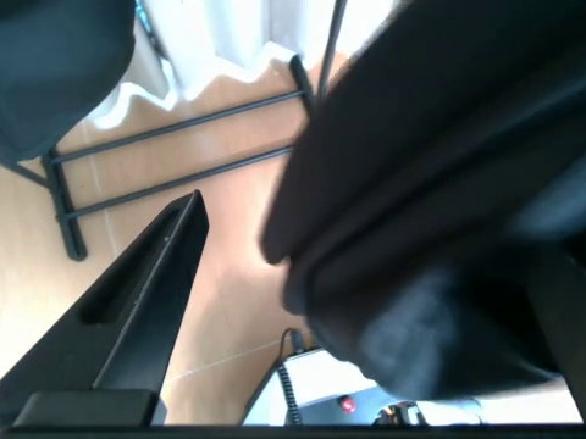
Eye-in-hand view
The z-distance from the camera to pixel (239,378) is one hundred nine centimetres.
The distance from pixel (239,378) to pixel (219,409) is nine centimetres.
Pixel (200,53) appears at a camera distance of one hundred twelve centimetres.
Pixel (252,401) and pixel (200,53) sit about ninety centimetres from each other.
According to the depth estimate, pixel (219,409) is one hundred seven centimetres from the camera.
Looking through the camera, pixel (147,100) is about one hundred twenty-two centimetres away.
